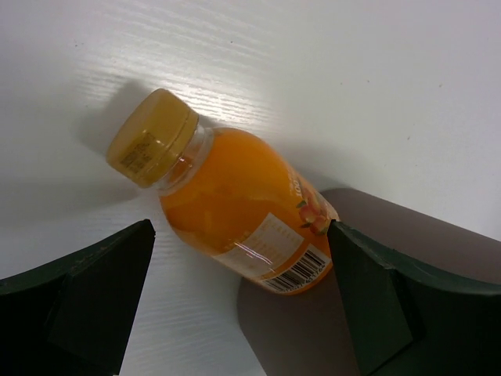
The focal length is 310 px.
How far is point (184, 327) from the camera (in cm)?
21.2
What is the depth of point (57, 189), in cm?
14.3
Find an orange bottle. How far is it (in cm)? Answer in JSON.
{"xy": [233, 200], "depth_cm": 12.6}
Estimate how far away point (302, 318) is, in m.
0.165
